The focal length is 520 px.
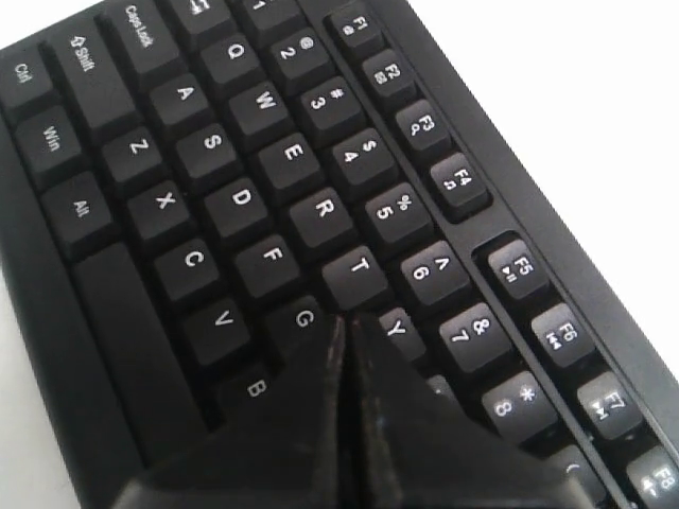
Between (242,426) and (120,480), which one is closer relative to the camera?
(242,426)

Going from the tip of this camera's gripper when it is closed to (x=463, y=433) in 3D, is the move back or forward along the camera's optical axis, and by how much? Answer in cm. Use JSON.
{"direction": "back", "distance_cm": 5.2}

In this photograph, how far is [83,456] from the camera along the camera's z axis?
0.133m

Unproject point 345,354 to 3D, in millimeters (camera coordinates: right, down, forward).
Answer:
(1, 23, 101)

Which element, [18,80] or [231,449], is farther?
[18,80]

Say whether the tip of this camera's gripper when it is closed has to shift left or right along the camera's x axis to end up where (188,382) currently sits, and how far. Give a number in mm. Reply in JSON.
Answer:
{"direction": "left", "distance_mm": 39}

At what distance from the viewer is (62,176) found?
0.151 m

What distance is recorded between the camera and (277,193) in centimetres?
14.4

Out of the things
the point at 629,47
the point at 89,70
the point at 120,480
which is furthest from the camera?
the point at 629,47

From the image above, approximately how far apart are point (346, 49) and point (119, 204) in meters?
0.080

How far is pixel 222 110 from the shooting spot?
0.154 meters

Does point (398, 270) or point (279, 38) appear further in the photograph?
point (279, 38)

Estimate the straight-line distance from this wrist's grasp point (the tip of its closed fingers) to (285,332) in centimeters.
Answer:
2.2

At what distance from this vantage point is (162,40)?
0.159 meters

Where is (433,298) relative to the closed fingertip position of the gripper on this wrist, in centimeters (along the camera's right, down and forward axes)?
(2.3, -1.7, 1.4)

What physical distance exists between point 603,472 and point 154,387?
0.360 feet

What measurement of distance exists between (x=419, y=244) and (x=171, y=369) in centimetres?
7.2

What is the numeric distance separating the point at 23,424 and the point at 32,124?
0.281ft

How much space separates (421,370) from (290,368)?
5.2 centimetres

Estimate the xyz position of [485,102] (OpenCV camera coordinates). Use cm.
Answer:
(4.9, -4.3, 17.4)

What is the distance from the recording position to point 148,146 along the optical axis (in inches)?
5.91

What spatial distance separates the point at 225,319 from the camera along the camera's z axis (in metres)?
0.136

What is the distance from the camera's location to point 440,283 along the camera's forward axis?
0.444ft

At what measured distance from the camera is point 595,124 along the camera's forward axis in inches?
6.73

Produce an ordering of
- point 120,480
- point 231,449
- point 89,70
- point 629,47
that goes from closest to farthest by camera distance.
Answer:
1. point 231,449
2. point 120,480
3. point 89,70
4. point 629,47

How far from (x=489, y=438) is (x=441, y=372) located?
0.065 meters

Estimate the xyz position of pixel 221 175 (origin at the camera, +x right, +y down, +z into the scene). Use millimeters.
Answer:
(-33, -16, 148)
